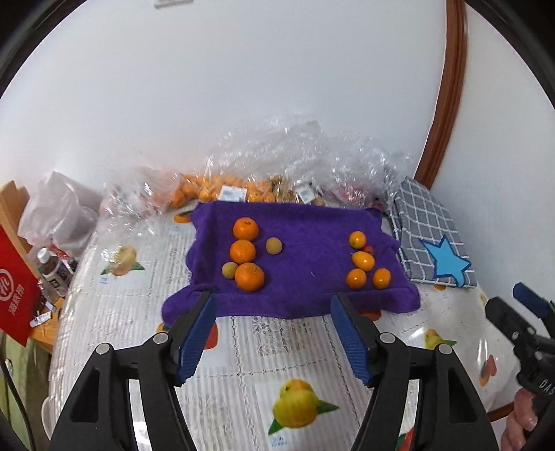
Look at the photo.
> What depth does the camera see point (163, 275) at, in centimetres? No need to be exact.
30 cm
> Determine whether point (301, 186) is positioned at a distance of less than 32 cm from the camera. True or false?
False
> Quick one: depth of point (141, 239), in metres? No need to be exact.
0.34 m
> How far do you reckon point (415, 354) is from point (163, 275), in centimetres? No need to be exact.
33 cm
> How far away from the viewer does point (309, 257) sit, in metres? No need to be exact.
0.36 m
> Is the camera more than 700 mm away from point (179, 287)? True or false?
False
